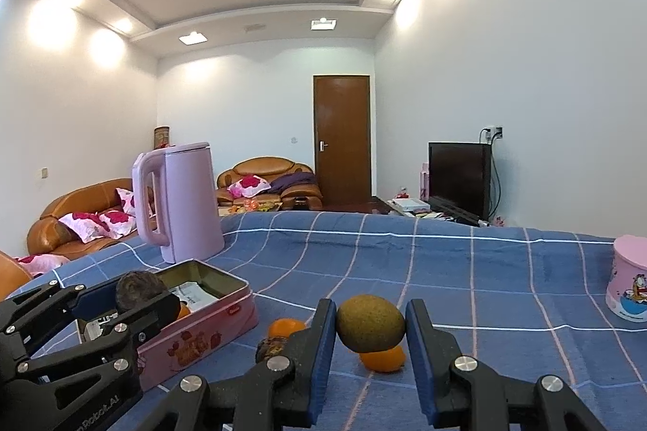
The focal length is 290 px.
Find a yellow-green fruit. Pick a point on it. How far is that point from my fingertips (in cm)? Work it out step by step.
Where the fingertips would meet: pixel (370, 312), depth ≈ 12.9 cm
Yellow-green fruit: pixel (369, 323), depth ≈ 11.0 cm
Forward = object depth - fingertip depth = 11.0 - 12.9 = -1.9 cm
Right of the fingertips ≈ -0.1 cm
Down from the fingertips ≈ 0.0 cm
Straight-line distance = √(forward² + right² + down²) = √((-1.9)² + (-0.1)² + 0.0²) = 1.9 cm
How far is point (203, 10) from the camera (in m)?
2.46
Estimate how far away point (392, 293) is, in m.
0.37
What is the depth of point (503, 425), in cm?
5.0
